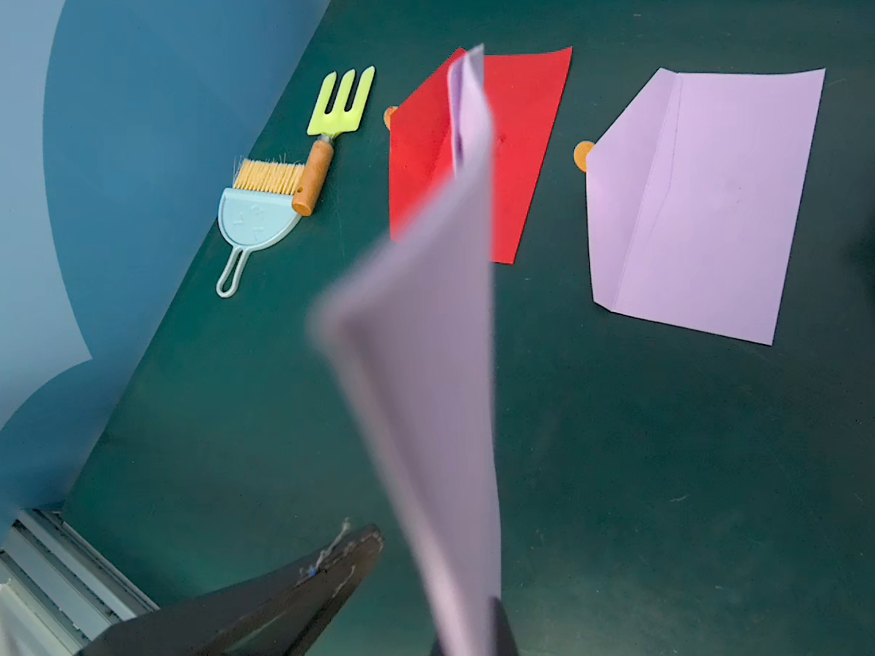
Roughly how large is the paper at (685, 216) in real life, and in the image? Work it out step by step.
Actual span ≈ 21.8 cm
Opposite edges: (665, 322), (714, 74)
Span in pixels = √((714 − 665)² + (322 − 74)²) = 253 px
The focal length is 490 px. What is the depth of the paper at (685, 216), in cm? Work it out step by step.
Distance = focal length × actual span / span in pixels = 490 × 21.8 / 253 = 42.2 cm
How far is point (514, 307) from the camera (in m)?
0.425
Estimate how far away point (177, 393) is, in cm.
52.4
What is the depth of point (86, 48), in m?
0.471
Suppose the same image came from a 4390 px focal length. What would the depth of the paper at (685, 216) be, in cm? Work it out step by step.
Distance = focal length × actual span / span in pixels = 4390 × 21.8 / 253 = 378.3 cm
